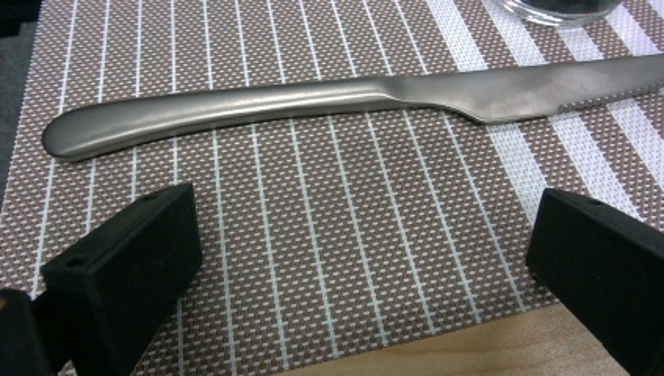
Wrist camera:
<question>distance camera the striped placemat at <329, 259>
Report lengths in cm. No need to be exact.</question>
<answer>About 10 cm.</answer>
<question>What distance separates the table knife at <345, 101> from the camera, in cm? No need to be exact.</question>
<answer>About 11 cm from the camera.</answer>
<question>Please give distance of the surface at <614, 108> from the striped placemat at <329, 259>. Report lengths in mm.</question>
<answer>Around 112 mm.</answer>
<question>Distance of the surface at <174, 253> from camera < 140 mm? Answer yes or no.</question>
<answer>yes</answer>
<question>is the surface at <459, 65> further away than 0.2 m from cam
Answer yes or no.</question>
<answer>no</answer>
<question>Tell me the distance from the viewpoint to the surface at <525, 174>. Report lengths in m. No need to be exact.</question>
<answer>Somewhere near 0.11 m.</answer>
